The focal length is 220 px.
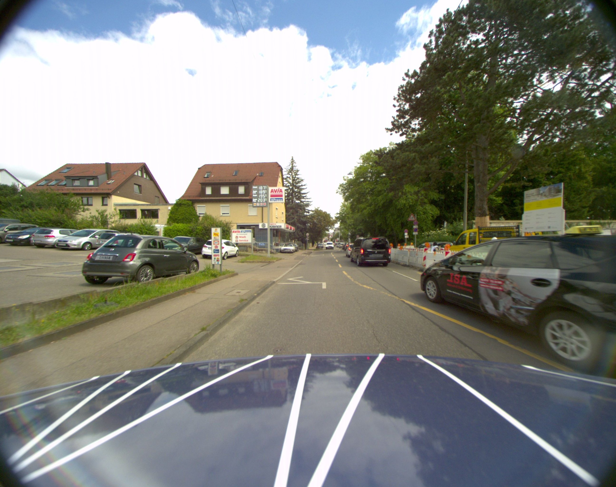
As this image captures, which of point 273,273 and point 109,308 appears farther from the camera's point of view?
point 273,273

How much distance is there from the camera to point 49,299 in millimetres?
5044

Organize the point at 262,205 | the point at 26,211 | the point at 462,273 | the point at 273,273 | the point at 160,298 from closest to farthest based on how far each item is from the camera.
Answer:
the point at 462,273
the point at 160,298
the point at 273,273
the point at 262,205
the point at 26,211

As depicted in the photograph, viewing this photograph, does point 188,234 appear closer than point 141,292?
No

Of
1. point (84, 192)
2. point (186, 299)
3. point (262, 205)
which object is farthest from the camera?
point (84, 192)

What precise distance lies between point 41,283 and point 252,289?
658cm

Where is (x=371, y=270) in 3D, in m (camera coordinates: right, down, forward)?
(3.61, 1.41, 12.56)

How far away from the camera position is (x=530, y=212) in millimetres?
12968

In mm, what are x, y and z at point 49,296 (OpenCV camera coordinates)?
(-6404, 1239, 5329)

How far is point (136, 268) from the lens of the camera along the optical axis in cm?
593

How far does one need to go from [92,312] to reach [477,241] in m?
15.4

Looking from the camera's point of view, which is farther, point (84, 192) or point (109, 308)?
point (84, 192)

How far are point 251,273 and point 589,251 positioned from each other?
11422 millimetres

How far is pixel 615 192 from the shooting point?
85.9ft

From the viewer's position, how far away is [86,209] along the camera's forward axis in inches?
981

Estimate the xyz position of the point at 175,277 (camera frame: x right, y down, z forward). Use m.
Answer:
(-4.69, 1.09, 7.56)

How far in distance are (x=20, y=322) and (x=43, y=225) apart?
2592 centimetres

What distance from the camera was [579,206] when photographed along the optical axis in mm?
27130

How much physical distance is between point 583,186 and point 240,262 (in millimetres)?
38382

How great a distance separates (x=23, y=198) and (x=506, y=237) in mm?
39612

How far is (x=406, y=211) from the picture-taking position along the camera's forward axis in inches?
1067

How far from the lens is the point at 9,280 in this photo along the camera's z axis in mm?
7076

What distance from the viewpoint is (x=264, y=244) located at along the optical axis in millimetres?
27303
